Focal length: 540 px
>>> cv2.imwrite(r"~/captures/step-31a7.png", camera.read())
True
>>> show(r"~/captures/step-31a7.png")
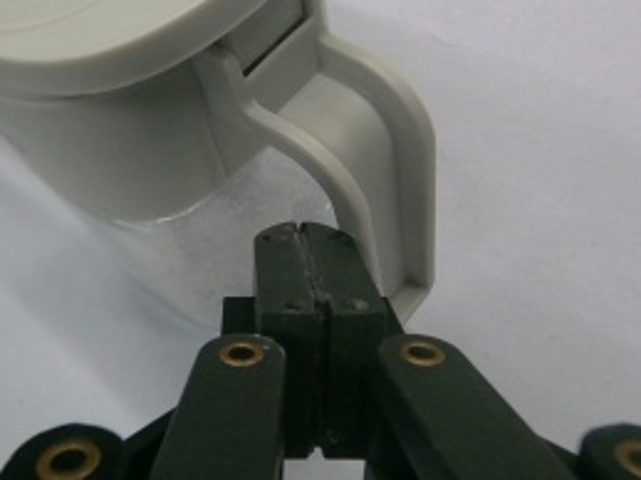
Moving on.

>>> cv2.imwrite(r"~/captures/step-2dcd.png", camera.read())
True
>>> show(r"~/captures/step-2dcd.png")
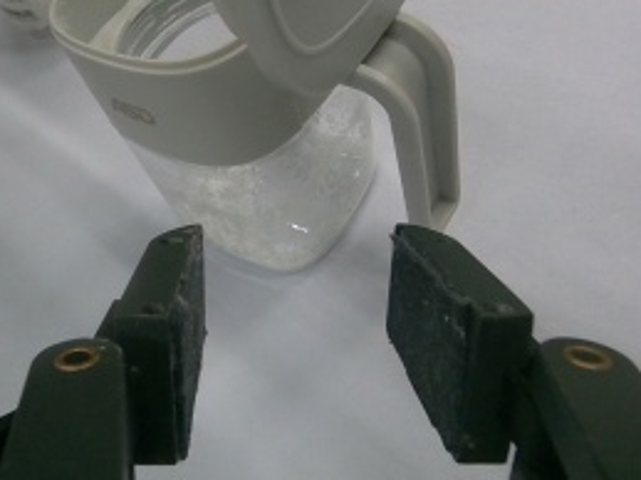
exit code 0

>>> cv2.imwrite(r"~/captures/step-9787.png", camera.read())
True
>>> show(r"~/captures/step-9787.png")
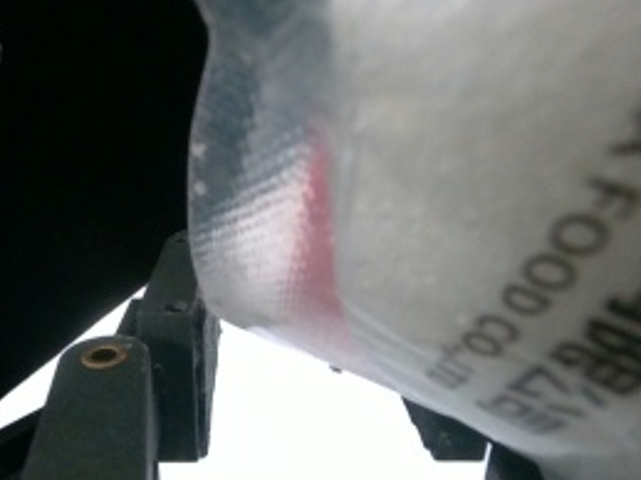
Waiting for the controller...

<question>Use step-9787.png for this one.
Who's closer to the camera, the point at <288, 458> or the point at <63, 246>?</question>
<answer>The point at <288, 458>.</answer>
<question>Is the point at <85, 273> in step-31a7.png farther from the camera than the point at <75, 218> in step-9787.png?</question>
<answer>No.</answer>
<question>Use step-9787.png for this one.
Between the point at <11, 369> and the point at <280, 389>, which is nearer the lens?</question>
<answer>The point at <280, 389>.</answer>
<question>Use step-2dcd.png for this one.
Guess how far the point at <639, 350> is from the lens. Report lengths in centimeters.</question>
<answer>17.2cm.</answer>
